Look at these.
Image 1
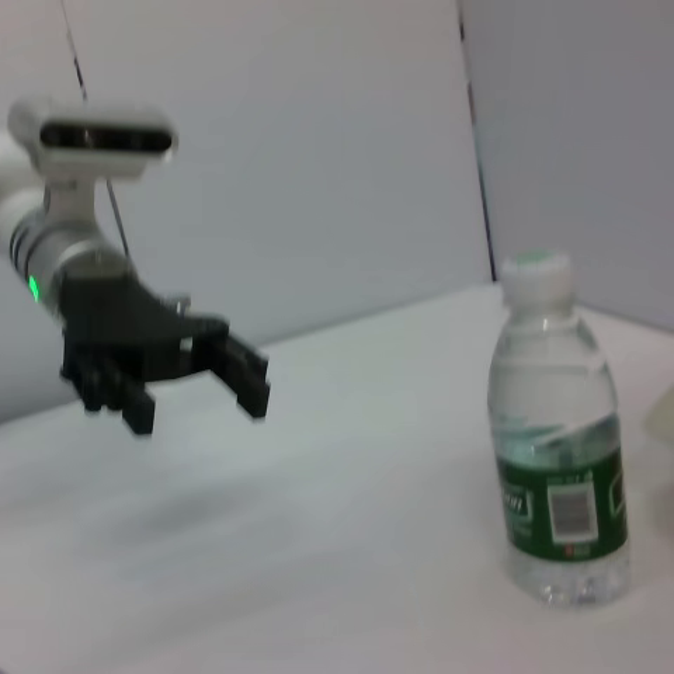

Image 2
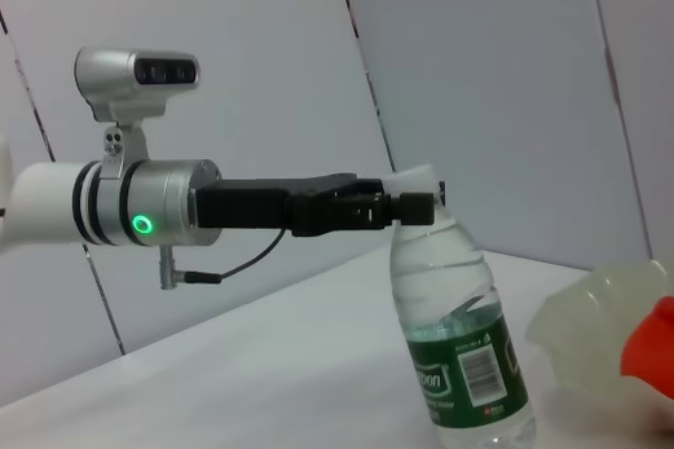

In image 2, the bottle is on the right.
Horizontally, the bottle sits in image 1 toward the right.
